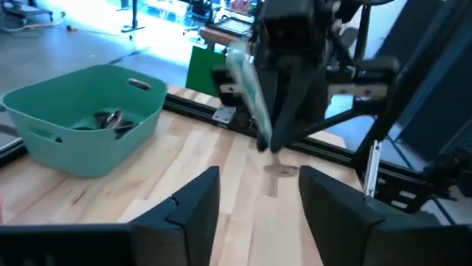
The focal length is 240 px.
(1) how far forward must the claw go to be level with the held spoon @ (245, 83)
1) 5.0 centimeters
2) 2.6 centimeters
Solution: 1
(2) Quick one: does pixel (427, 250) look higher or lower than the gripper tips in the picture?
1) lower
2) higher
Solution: 1
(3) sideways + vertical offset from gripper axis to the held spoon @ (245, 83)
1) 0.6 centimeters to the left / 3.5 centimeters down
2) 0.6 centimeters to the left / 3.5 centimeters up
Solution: 2
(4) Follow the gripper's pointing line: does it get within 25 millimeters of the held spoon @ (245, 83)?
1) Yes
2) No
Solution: 2
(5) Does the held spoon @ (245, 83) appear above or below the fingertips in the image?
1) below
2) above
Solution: 2
